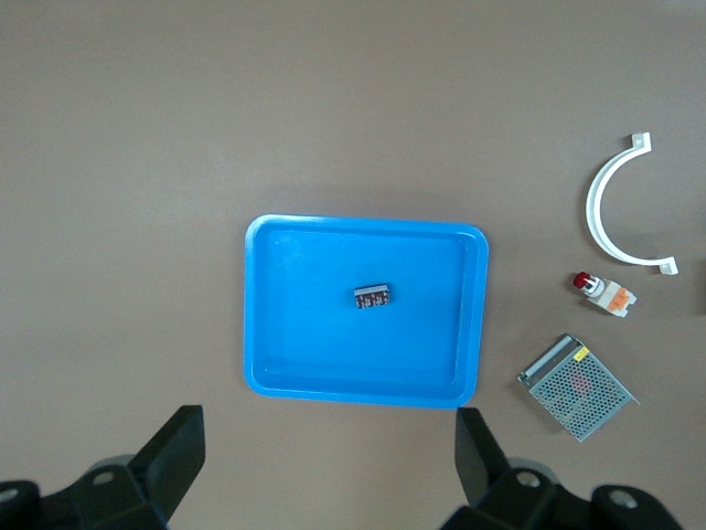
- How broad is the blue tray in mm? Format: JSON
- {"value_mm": 334}
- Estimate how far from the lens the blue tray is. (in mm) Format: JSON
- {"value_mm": 635}
